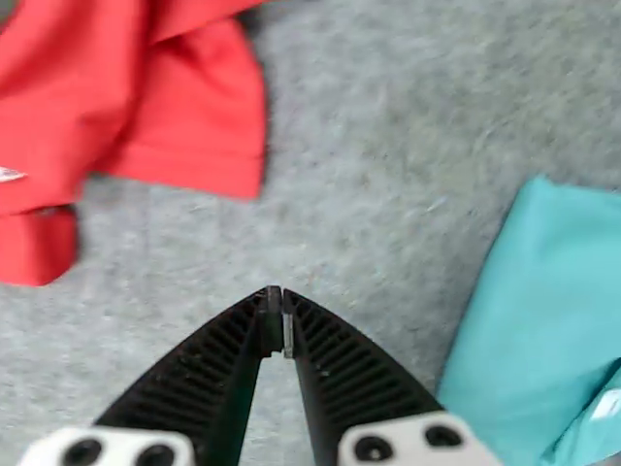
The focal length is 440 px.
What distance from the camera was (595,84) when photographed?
0.172 metres

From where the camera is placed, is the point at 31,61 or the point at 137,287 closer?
the point at 31,61

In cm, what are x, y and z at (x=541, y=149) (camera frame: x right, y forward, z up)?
(10.0, 18.3, 3.2)

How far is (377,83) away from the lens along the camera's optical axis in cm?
17.2

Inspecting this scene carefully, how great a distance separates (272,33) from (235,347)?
0.384 feet

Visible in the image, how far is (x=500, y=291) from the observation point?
0.648 ft

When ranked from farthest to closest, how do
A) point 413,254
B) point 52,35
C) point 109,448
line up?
1. point 413,254
2. point 52,35
3. point 109,448

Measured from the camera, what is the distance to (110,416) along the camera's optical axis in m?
0.080

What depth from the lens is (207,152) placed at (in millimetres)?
175

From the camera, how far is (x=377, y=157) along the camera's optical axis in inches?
7.25

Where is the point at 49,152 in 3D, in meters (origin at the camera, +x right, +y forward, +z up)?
(-0.084, 0.150, 0.025)

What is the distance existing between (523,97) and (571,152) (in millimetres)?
33

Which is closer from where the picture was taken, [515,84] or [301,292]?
[515,84]

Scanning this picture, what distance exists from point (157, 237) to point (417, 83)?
12.8 cm

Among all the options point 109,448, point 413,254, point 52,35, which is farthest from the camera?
point 413,254

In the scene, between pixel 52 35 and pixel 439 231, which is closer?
pixel 52 35

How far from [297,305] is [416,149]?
3.73 inches

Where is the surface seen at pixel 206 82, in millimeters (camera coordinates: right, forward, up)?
(-34, 162, 53)

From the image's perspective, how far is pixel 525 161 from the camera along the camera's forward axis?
0.185 meters

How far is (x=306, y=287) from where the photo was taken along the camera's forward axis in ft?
0.688

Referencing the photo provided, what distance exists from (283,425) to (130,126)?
0.175 meters

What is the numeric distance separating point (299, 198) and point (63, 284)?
11.8cm

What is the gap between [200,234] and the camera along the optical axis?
0.198m
